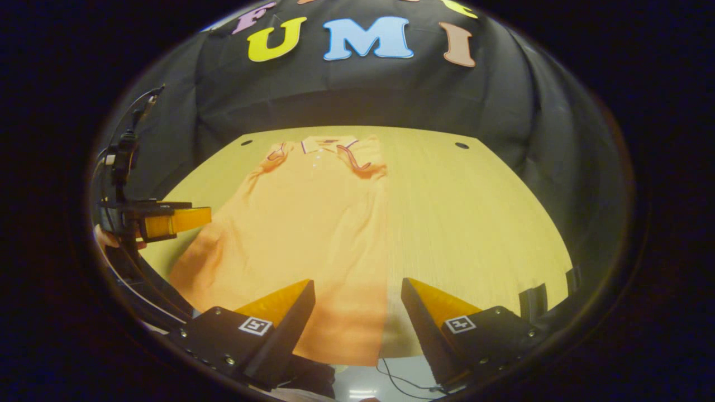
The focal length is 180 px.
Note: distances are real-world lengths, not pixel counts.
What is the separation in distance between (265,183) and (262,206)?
0.272 feet

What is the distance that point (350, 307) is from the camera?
0.167m

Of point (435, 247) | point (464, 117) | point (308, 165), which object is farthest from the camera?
point (464, 117)

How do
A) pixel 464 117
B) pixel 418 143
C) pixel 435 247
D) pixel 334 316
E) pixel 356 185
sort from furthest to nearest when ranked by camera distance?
pixel 464 117 → pixel 418 143 → pixel 356 185 → pixel 435 247 → pixel 334 316

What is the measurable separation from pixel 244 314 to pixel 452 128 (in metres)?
0.837

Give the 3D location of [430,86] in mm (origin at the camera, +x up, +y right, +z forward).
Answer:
(526, 282, 501)

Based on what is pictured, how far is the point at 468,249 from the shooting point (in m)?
0.218

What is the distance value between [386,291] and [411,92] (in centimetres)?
72.5

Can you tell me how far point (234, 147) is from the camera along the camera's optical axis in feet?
1.868

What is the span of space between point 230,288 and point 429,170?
1.480 feet

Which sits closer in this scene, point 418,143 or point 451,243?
point 451,243

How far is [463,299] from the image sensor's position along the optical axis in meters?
0.161

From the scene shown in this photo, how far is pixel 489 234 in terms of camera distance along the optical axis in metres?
0.234

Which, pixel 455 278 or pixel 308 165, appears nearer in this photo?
pixel 455 278

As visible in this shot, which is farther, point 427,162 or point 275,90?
point 275,90

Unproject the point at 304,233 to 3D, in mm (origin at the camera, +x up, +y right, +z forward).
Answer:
(-45, -79, 250)

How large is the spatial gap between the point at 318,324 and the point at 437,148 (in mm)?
555

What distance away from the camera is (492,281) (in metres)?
0.172

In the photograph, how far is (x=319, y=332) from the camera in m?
0.141

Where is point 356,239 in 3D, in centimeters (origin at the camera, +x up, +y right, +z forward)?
(-5.3, -0.3, 24.0)

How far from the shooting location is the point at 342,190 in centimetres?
32.6

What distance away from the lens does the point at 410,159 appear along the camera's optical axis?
1.384 ft

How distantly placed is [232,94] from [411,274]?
1.069 meters
